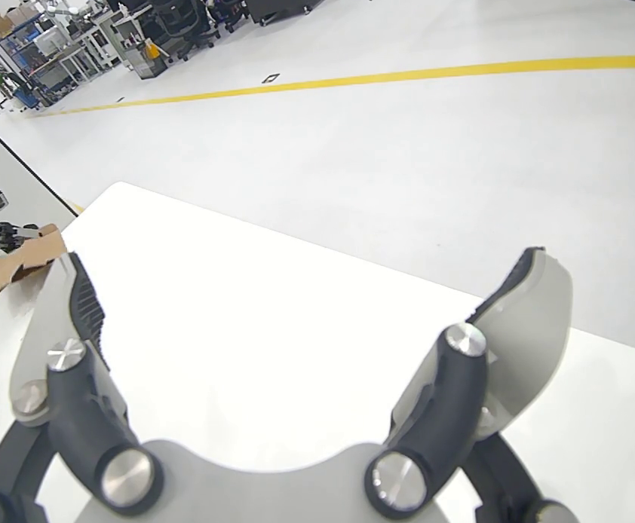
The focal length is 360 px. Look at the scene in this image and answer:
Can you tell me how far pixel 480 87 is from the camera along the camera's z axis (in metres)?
1.589

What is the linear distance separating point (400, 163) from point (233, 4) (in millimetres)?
3410

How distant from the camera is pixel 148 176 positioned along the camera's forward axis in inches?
87.90

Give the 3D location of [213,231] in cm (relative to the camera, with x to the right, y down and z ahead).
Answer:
(-16.1, -4.7, 53.4)

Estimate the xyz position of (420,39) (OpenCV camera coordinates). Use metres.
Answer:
(0.632, -1.359, 2.107)

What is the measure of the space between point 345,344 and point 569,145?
1269 millimetres

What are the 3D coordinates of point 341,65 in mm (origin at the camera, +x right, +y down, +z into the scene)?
(155, -1298, 2264)

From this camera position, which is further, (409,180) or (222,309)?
(409,180)

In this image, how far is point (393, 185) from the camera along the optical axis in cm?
139.3

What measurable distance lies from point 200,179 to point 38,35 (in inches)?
196.42

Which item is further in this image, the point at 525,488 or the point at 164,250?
the point at 164,250

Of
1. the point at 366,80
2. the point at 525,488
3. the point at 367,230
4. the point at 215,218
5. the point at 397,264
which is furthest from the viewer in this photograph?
the point at 366,80

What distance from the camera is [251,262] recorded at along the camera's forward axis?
18.19 inches

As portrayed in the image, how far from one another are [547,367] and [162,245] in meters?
0.575

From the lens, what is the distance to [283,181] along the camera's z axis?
168.2 centimetres

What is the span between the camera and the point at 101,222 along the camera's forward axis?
2.288 ft

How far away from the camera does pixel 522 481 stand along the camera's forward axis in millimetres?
77

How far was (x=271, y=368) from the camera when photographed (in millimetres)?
359

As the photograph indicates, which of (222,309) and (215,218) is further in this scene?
(215,218)

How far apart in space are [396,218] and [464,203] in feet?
0.739

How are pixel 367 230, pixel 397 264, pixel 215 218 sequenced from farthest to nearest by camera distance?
pixel 367 230, pixel 397 264, pixel 215 218

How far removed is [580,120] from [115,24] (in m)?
4.287

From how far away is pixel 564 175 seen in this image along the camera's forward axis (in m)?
1.135
